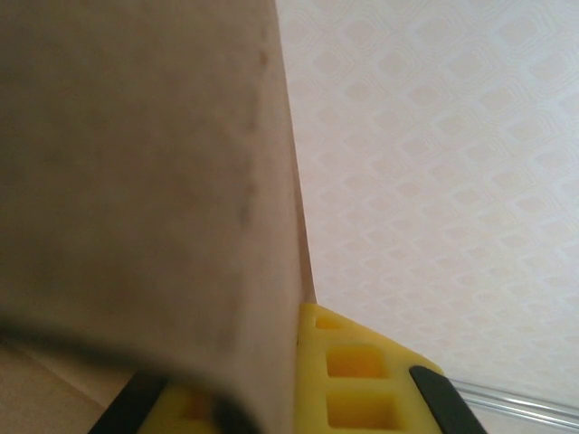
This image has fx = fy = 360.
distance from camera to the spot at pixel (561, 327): 54 centimeters.
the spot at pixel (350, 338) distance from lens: 7 centimeters.
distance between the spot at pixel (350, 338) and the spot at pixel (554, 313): 61 centimeters.
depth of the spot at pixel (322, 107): 43 centimeters.
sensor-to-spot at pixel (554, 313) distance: 53 centimeters.
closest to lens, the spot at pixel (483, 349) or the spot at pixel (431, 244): The spot at pixel (431, 244).
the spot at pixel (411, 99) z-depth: 39 centimeters.
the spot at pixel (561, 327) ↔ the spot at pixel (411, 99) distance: 45 centimeters.
